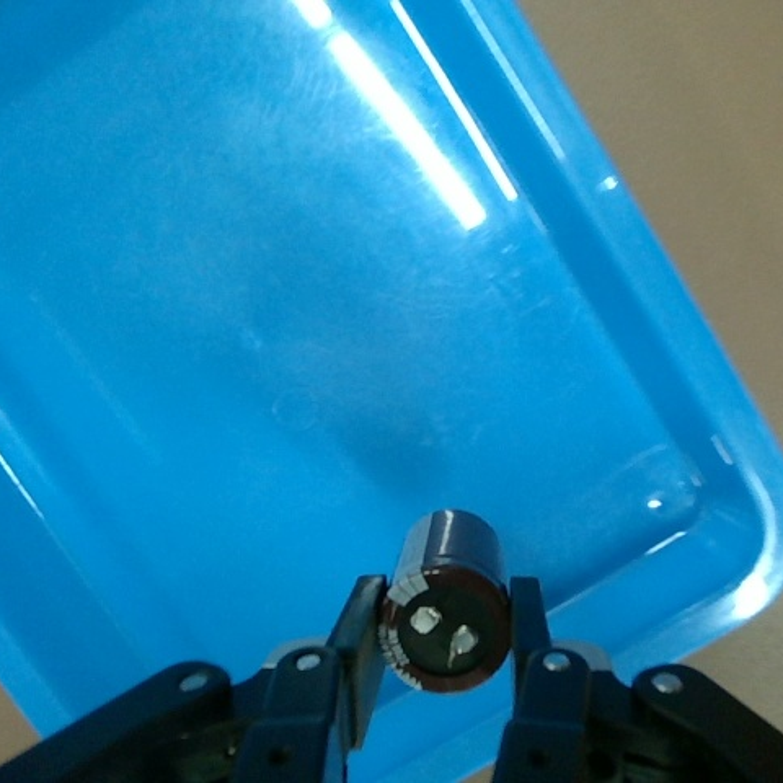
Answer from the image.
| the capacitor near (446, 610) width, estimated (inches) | 1.1 |
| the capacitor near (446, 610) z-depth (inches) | 5.5 |
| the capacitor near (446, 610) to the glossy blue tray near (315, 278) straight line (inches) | 5.2 |
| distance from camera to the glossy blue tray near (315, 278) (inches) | 8.8 |
